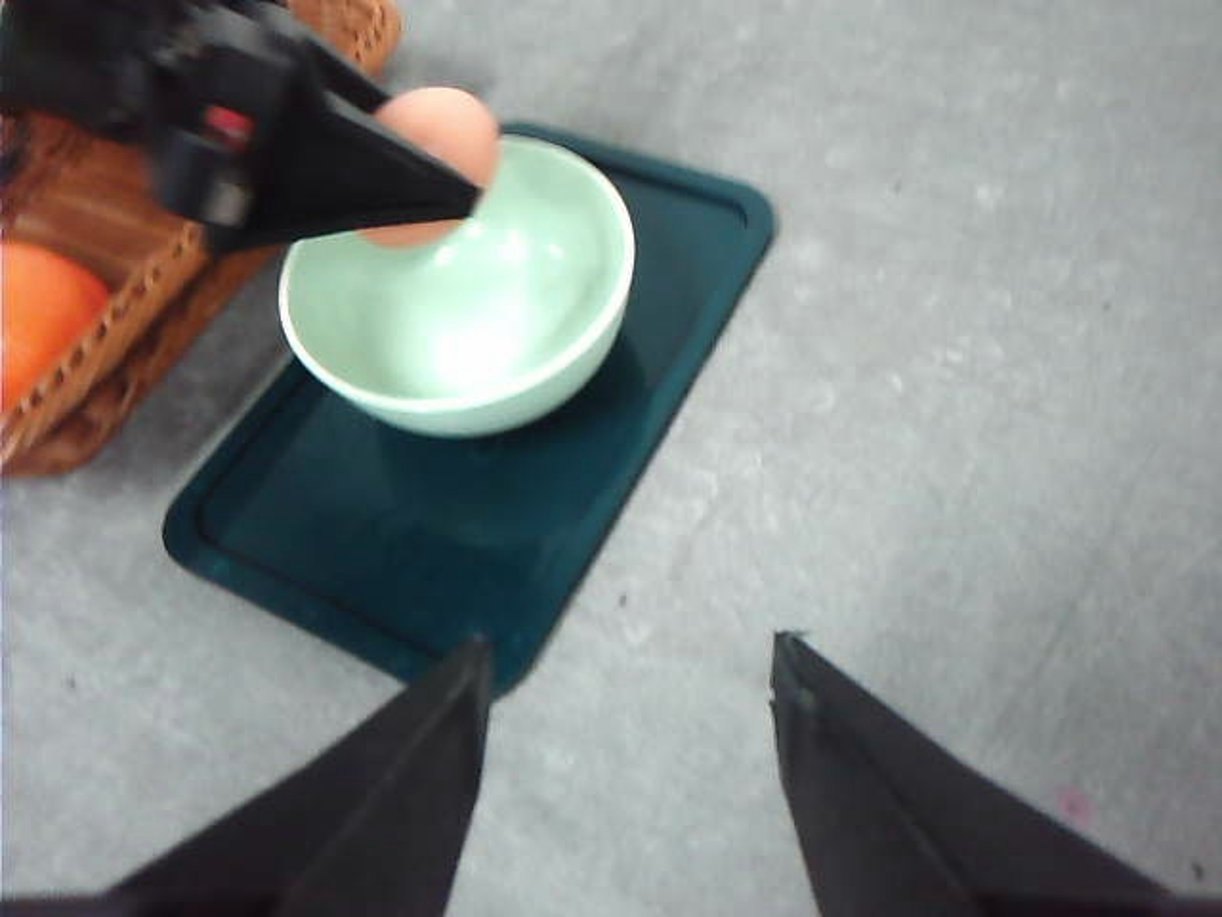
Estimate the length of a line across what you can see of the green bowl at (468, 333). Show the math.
Real size ≈ 12.7 cm
Opposite edges: (321, 379), (628, 221)
Size in pixels = √((628 - 321)² + (379 - 221)²) = 345 px
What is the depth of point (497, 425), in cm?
31.4
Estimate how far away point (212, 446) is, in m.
0.37
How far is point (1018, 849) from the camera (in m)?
0.07
